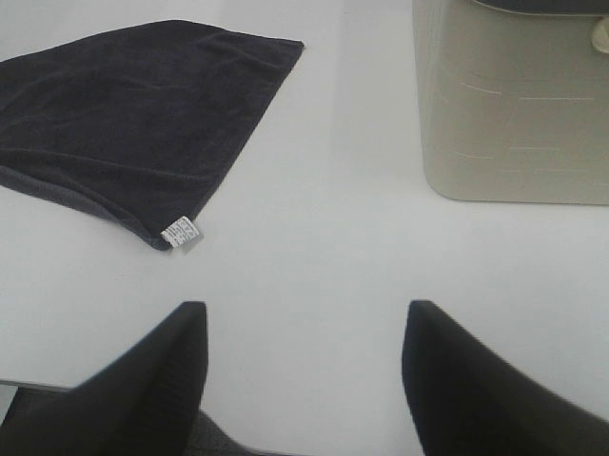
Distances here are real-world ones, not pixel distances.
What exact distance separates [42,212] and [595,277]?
480 mm

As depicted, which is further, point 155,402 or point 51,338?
point 51,338

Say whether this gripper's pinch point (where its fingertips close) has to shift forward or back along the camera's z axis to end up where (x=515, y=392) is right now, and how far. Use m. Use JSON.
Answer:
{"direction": "back", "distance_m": 0.043}

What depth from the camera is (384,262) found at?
15.63 inches

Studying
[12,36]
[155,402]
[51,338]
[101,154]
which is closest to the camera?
[155,402]

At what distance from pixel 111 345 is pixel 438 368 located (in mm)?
331

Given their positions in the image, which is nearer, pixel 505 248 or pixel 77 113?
pixel 505 248

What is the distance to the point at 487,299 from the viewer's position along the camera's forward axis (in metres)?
0.374

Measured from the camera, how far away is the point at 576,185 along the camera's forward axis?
389 millimetres

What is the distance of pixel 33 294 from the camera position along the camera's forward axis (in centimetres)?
39.7

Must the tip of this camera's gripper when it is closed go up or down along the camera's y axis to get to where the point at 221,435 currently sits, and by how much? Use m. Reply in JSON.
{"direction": "down", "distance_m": 0.123}

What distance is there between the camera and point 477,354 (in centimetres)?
9.1

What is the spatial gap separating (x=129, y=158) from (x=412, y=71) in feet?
1.041

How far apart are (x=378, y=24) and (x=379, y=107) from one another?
14.8cm

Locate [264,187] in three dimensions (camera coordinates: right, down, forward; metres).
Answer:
(-0.038, -0.023, 0.449)

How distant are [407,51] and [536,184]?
242 mm

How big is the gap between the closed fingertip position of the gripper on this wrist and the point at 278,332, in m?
0.255

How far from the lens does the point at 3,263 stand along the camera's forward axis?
0.416m

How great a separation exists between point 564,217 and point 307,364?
254 millimetres

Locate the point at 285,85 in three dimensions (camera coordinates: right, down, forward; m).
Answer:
(-0.021, -0.142, 0.532)

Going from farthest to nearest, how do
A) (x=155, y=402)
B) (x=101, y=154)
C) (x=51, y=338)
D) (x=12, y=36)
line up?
1. (x=12, y=36)
2. (x=101, y=154)
3. (x=51, y=338)
4. (x=155, y=402)

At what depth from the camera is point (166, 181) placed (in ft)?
1.488

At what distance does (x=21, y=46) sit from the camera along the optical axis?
58.9 centimetres

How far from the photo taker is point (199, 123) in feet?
1.630

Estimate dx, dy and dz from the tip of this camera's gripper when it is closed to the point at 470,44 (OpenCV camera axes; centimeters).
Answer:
(9.8, -13.1, 16.5)

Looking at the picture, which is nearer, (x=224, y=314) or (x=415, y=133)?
(x=224, y=314)

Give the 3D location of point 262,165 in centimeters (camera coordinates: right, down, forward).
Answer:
(-4.2, -4.5, 46.5)
